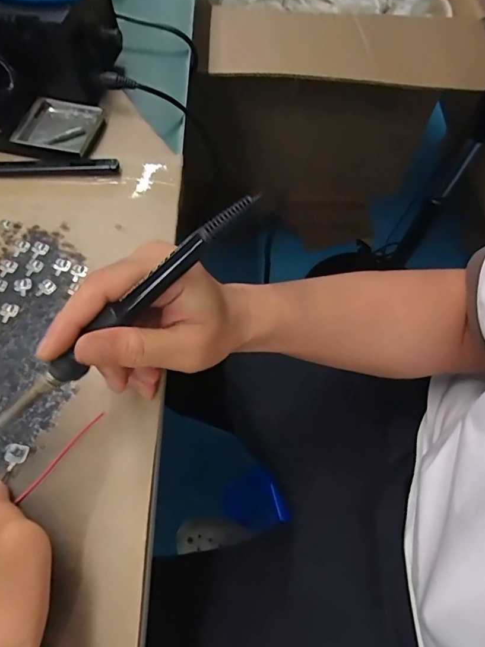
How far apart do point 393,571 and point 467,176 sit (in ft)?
3.21

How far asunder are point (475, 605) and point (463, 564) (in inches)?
0.87

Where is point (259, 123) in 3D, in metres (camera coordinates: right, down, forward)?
(0.041, -0.481, 1.011)

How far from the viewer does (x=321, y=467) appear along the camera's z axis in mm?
469

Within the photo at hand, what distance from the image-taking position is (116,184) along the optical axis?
385 mm

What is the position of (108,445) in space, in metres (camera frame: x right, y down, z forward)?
(-0.087, 0.079, 0.273)

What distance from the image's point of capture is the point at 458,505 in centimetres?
29.0

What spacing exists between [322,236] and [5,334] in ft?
3.92

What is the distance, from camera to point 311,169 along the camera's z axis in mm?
1154

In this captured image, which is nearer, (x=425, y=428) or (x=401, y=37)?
(x=425, y=428)

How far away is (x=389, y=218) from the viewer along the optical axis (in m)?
1.34

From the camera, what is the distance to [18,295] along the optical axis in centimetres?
32.8

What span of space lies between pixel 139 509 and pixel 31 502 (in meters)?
0.07

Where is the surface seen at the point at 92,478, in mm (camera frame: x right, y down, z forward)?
(-93, 97, 262)

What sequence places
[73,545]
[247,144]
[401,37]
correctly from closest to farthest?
[73,545]
[401,37]
[247,144]

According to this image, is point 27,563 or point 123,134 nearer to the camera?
point 27,563

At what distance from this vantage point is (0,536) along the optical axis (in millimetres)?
195

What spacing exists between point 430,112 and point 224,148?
0.48 metres

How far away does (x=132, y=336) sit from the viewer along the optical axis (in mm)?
225

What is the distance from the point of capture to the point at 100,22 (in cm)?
41.0

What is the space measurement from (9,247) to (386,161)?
1.05 metres

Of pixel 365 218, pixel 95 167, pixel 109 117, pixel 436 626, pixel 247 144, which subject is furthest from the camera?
pixel 365 218

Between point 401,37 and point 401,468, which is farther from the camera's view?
point 401,37
